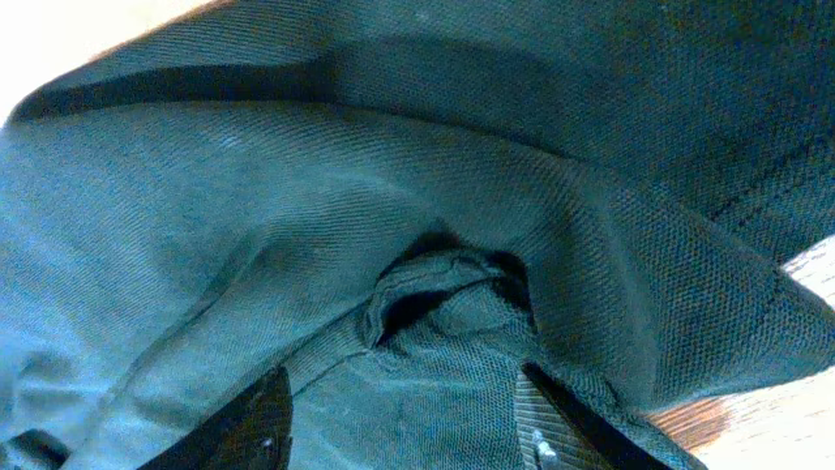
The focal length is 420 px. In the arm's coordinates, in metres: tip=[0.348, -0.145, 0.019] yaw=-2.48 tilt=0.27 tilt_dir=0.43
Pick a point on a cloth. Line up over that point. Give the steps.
Cloth: at (592, 136)
Where the gripper would land: (430, 345)
Offset right in the image ≈ 0.033 m
Offset up in the image ≈ 0.053 m
Image right, in the arm's axes = (cos(yaw), sin(yaw)) = (cos(-2.48), sin(-2.48)) = (-0.789, -0.614)
Image up, in the arm's axes = (-sin(yaw), cos(yaw)) = (0.614, -0.789)
Move = offset right × image right + offset up × image up = 0.033 × (-0.789, -0.614) + 0.053 × (0.614, -0.789) = (0.007, -0.062) m
New position = tip + move = (0.348, -0.145) + (0.007, -0.062) = (0.355, -0.207) m
Distance to move = √(0.007² + (-0.062)²) = 0.062 m
Lined up before the move (within 0.02 m)? 0.062 ≥ 0.02, so no
